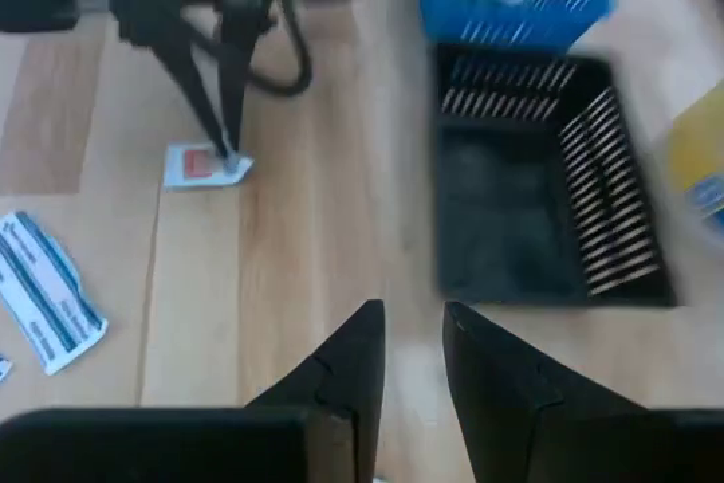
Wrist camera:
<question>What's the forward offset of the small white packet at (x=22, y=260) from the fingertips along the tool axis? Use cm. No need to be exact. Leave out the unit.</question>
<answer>11</answer>
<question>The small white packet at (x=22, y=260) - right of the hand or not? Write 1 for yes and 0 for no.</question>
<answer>0</answer>
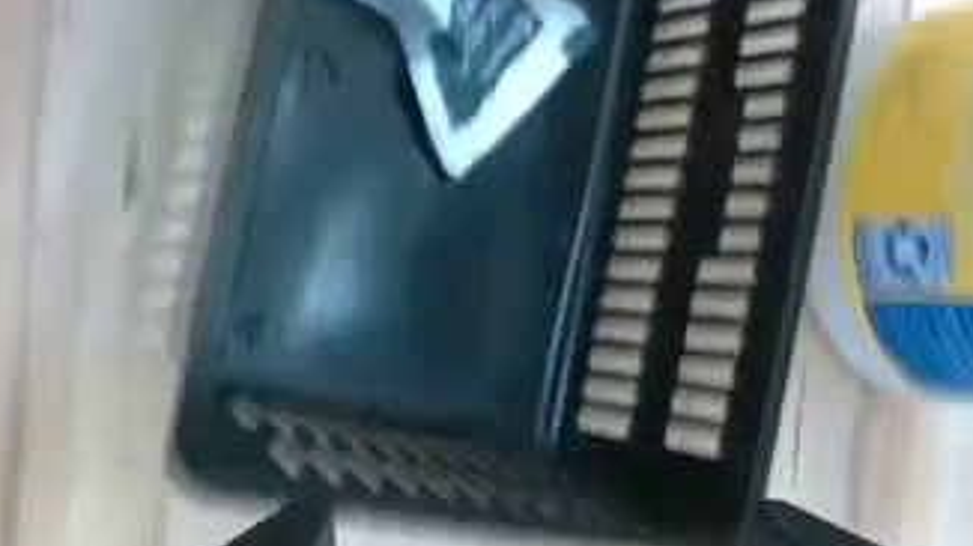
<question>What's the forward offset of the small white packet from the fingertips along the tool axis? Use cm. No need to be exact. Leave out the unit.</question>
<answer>12</answer>
